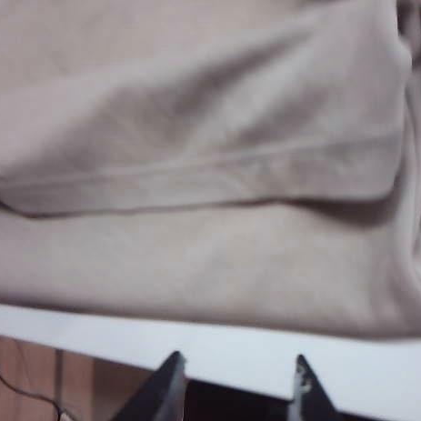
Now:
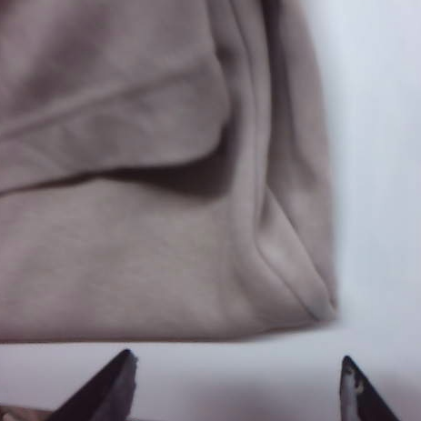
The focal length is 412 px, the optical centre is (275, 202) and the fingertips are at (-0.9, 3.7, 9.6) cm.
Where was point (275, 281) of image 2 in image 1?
out of view
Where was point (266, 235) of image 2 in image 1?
[418, 258]
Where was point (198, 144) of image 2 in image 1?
[378, 185]
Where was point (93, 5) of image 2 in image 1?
[315, 86]
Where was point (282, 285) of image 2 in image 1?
out of view
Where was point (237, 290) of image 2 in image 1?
[391, 298]
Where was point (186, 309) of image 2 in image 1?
[343, 308]
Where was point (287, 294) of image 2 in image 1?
out of view
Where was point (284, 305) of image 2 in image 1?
out of view
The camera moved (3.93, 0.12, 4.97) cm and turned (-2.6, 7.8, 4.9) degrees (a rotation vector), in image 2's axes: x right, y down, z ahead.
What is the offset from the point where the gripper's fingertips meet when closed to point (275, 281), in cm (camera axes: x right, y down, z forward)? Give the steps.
Same point in image 1: out of view, so can't triangulate
Depth ≈ 12.7 cm
Right of the camera = (x - centre x) × depth / focal length = (275 - 275) × 12.7 / 412 = 0.0 cm
Down from the camera = (y - centre y) × depth / focal length = (281 - 202) × 12.7 / 412 = 2.4 cm
From the fingertips = (right, down, depth) - fingertips = (0.0, 2.4, 12.7) - (-0.9, 3.7, 9.6) = (0.9, -1.3, 3.1) cm
Is that point where the fingertips would close? no
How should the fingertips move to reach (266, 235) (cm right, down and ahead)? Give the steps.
Same point in image 1: (418, 258)
Lens distortion: small
With the camera's turn undone = (418, 258) rotated by (2.6, -7.8, -4.9) degrees = (360, 228)
Parallax in x = 360 - 266 = 94 px
Pixels from centre = 360 - 275 = 85 px
Depth = (focal length × move right - pixels from centre × move ahead) / parallax = (412 × 3.93 - 85 × 4.97) / 94 = (1619.16 - 422.45) / 94 = 1196.71 / 94 = 12.7 cm
Right of the camera = (x - centre x) × depth / focal length = (266 - 275) × 12.7 / 412 = -0.3 cm
Down from the camera = (y - centre y) × depth / focal length = (235 - 202) × 12.7 / 412 = 1.0 cm
From the fingertips = (right, down, depth) - fingertips = (-0.3, 1.0, 12.7) - (-0.9, 3.7, 9.6) = (0.6, -2.7, 3.1) cm
Is that point where the fingertips would close? no
